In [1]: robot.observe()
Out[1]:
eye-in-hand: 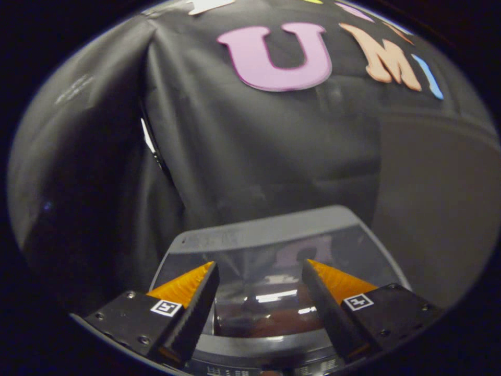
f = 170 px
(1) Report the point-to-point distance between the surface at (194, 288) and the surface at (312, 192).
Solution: 45.7 cm
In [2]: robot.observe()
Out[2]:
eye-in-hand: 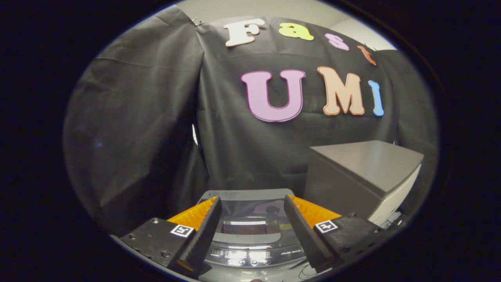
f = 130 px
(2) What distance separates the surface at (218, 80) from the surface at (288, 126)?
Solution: 45.0 cm
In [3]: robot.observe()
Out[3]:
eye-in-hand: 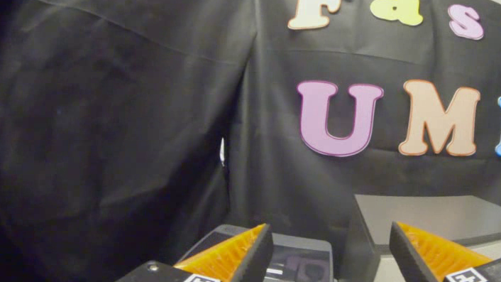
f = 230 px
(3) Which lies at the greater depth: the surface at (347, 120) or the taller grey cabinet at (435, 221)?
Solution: the surface at (347, 120)
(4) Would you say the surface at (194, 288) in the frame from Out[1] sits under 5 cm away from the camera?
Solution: no
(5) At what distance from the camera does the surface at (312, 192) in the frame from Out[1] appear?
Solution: 48.8 cm
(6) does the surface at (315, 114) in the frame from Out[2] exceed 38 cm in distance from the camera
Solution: yes
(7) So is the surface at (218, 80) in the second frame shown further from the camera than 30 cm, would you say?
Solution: yes
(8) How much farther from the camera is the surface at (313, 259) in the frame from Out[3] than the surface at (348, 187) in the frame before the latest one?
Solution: 35.2 cm
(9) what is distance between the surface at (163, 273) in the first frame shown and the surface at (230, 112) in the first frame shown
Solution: 44.1 cm
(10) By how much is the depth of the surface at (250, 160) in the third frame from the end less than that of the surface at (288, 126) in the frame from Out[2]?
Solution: 13.9 cm
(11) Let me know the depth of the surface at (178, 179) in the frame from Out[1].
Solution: 37.9 cm
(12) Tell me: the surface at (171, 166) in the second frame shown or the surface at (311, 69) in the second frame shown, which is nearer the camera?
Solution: the surface at (171, 166) in the second frame shown
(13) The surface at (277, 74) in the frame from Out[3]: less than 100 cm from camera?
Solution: yes
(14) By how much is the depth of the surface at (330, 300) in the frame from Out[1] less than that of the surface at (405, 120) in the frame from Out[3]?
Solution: 57.9 cm
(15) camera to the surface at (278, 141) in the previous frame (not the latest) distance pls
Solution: 62.4 cm
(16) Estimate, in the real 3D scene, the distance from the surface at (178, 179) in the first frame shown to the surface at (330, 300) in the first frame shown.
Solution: 39.0 cm
